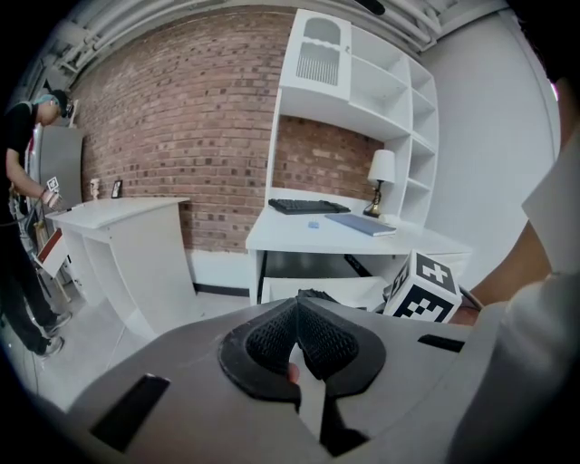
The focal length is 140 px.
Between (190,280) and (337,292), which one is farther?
(190,280)

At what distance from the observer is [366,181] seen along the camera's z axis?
88.0cm

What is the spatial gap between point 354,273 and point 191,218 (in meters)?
1.027

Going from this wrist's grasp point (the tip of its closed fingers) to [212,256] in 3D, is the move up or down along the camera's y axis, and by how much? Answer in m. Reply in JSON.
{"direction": "down", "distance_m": 0.124}

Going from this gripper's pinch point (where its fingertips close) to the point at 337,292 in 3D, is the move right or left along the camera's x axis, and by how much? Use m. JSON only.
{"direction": "right", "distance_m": 0.108}

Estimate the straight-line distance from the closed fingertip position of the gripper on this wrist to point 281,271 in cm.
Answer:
40.7

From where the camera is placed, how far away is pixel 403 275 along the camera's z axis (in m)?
0.133

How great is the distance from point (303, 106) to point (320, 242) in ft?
2.245

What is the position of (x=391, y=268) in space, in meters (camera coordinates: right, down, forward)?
(0.292, 0.112, 0.355)

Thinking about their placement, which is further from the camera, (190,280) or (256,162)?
(190,280)

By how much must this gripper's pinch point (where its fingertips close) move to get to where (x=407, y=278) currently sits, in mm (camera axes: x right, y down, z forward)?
(106, -6, 2)

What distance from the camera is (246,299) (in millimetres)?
1010

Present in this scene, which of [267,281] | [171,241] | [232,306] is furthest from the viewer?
[232,306]

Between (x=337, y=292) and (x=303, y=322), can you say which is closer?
(x=303, y=322)

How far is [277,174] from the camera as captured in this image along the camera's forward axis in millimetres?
798

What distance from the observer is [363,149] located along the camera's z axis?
2.620 ft

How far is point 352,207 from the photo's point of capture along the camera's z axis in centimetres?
83.7

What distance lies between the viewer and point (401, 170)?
61.4cm

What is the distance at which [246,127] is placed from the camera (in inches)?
26.64

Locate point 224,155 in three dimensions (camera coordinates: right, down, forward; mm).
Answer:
(-425, -461, 715)

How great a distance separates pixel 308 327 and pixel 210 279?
1.140m

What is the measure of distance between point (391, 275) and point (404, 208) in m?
0.772

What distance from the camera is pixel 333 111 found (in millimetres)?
536

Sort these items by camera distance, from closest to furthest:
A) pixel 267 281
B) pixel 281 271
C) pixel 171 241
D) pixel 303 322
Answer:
pixel 303 322 < pixel 267 281 < pixel 281 271 < pixel 171 241

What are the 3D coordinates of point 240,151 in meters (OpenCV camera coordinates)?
(-0.323, -0.478, 0.723)

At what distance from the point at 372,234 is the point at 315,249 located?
196 millimetres

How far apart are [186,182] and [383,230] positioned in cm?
107.8
